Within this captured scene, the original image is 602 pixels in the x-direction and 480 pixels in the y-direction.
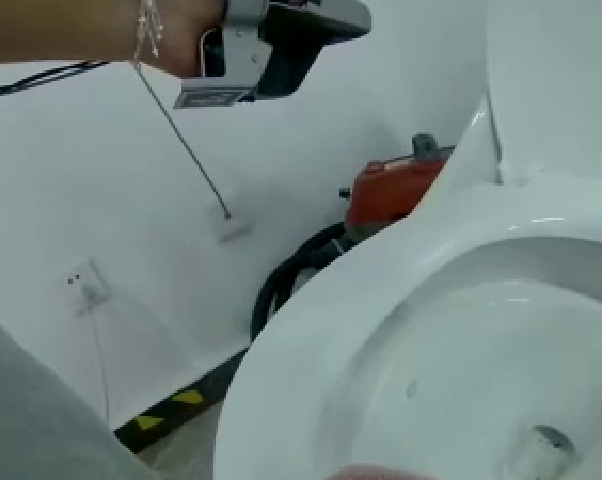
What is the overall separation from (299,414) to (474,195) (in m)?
0.312

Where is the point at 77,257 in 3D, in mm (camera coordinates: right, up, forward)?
(-472, -10, 640)

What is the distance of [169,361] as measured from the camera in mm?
726

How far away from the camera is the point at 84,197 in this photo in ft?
2.114

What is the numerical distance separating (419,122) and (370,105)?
0.507 ft

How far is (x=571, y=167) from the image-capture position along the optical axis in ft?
0.985

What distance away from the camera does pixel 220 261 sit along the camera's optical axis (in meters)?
0.774

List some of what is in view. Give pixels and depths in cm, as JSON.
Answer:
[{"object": "bowl", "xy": [571, 378], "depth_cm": 24.4}]

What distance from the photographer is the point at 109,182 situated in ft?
2.185

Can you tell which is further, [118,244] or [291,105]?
[291,105]

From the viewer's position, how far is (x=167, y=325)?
724mm

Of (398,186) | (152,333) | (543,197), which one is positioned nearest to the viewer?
(543,197)

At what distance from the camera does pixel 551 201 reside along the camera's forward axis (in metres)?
0.284

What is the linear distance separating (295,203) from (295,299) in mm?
607

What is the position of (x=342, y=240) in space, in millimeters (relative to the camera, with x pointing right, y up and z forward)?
(91, 2, 721)

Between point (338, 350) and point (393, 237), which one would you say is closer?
point (338, 350)

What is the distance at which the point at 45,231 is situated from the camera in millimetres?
611

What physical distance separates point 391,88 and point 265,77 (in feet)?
2.474
